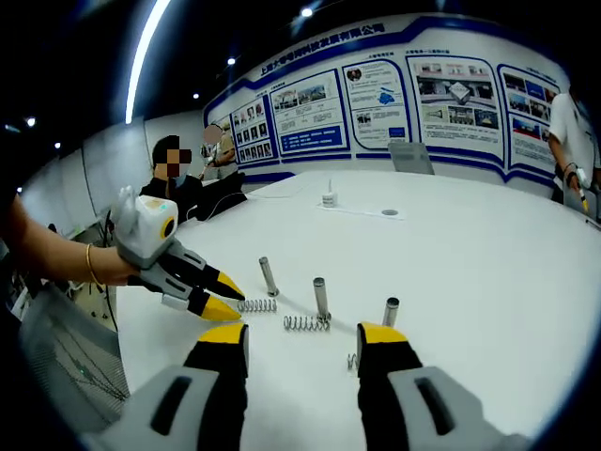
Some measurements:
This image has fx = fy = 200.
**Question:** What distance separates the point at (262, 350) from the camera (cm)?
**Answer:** Approximately 18.1 centimetres.

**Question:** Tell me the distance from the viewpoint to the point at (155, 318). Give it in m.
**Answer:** About 0.227 metres.

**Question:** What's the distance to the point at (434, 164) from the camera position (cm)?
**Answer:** Maybe 164.7 centimetres.

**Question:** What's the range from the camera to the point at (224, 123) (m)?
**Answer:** It's 3.420 metres away.

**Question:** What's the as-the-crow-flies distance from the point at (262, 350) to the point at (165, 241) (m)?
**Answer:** They're about 0.166 metres apart.

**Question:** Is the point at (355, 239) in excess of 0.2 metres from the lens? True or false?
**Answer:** True

